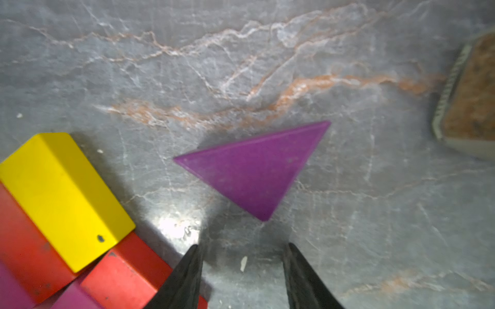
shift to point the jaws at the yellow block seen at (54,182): 90 millimeters left, 39 millimeters up
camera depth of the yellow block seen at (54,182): 82 millimeters
